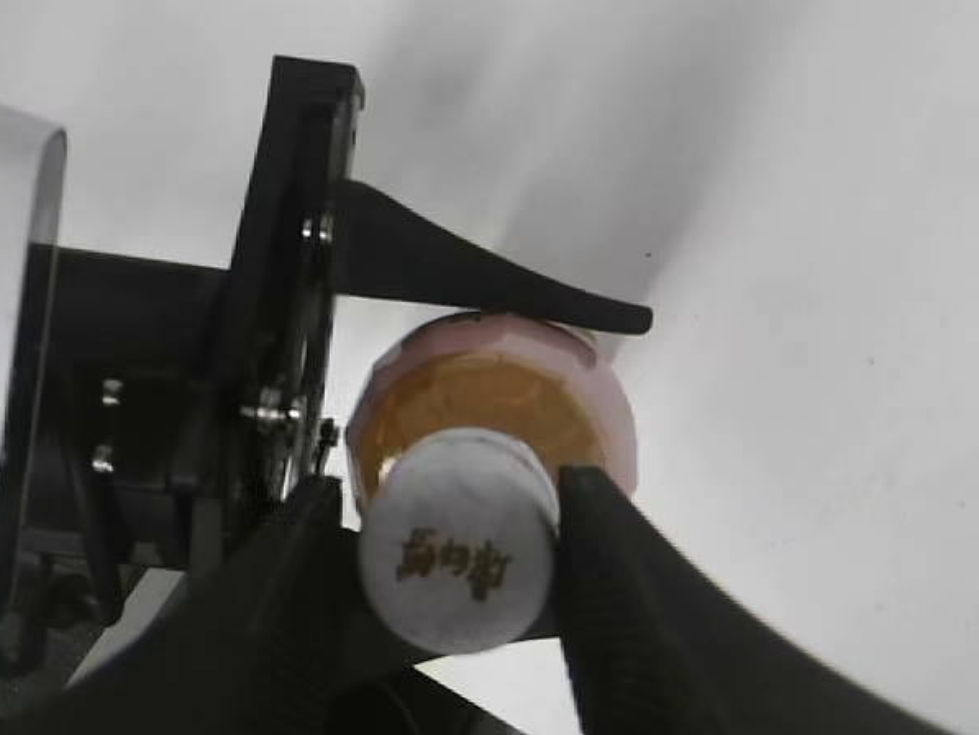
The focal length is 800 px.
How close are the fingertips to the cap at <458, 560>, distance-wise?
1.1 cm
